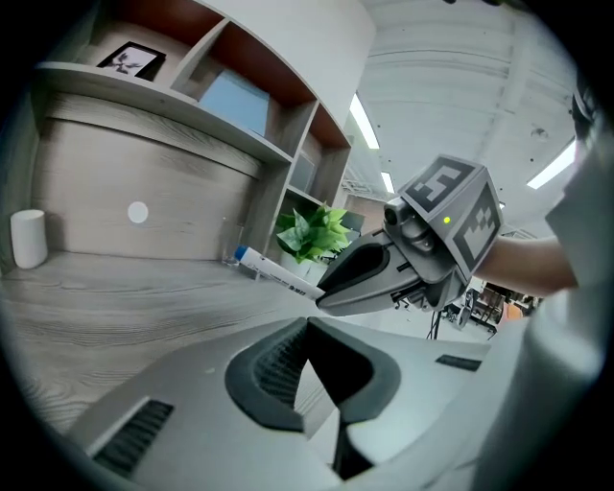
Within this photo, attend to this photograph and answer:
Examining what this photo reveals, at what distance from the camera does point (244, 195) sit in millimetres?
408

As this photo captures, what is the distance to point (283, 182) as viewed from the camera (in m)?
0.349

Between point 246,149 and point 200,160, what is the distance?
0.117 m

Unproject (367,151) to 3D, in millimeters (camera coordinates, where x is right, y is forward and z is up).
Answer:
(1437, 2837, 2069)

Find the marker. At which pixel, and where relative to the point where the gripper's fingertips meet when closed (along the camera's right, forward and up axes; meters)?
(277,272), offset (-0.033, 0.022, 0.024)

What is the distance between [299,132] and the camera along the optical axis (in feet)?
1.091

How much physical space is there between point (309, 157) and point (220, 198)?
0.378 m

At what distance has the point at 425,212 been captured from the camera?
0.292ft

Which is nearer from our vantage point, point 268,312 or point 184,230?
point 268,312

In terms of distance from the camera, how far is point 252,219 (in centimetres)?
41.6

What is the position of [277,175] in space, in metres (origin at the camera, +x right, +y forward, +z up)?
(-0.073, 0.366, 0.179)

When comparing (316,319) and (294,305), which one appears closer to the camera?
(316,319)

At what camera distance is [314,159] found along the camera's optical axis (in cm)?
55.6

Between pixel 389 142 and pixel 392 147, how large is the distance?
156 millimetres

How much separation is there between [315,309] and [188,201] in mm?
422

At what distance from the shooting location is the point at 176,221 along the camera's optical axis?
0.292 metres

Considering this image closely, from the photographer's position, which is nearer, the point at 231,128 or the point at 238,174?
the point at 231,128

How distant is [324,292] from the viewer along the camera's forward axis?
15.3 cm
